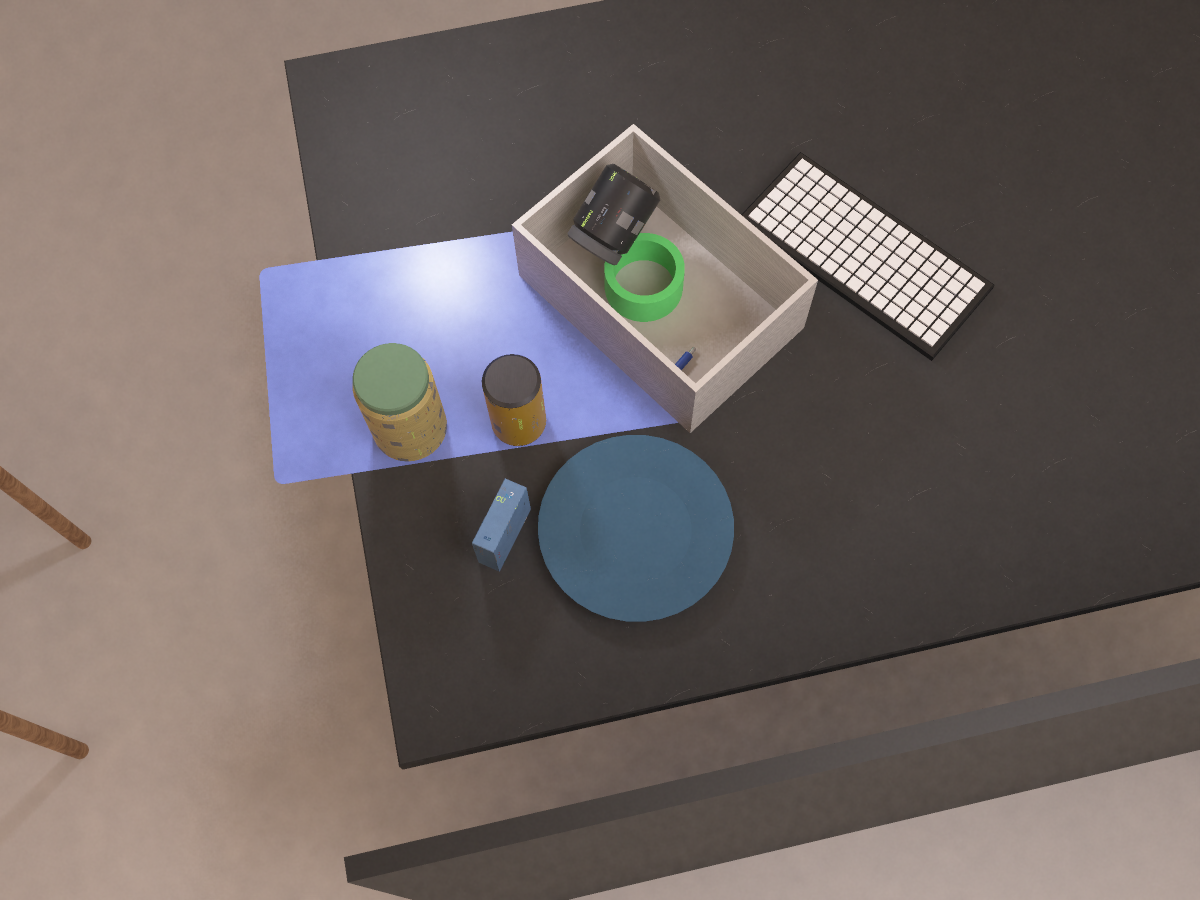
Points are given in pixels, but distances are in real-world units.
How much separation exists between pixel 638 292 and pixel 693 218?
11.3 centimetres

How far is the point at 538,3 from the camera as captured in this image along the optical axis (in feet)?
9.136

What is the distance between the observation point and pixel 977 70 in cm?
171.5

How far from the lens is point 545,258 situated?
1490mm

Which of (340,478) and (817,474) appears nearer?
(817,474)

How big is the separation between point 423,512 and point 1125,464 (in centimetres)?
82.5

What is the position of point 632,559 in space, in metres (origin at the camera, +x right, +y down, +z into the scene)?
(0.037, 0.125, 1.469)

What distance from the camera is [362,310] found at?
159.5 centimetres

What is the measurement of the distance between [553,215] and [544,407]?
23.8 centimetres

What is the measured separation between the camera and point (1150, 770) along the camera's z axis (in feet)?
7.135

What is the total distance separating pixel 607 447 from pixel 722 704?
2.850ft

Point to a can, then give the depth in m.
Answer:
(514, 399), 1.415 m

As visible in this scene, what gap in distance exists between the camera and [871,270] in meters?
1.591

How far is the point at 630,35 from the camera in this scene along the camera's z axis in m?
1.744

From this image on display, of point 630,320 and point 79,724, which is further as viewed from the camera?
point 79,724

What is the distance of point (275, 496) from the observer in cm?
237.7

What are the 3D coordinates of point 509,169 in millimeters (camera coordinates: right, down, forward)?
(-118, -365, 1668)

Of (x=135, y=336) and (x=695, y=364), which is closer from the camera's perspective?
(x=695, y=364)

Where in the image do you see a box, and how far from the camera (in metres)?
[501, 525], 1.411 metres
